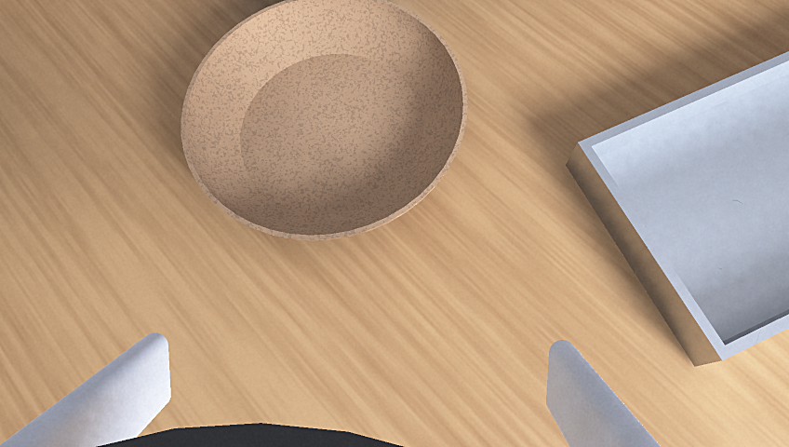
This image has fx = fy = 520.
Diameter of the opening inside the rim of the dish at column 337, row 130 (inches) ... 5
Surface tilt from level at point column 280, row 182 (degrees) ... 0
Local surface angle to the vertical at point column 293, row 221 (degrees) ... 49
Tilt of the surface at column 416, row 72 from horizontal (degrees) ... 40
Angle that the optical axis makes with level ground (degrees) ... 69
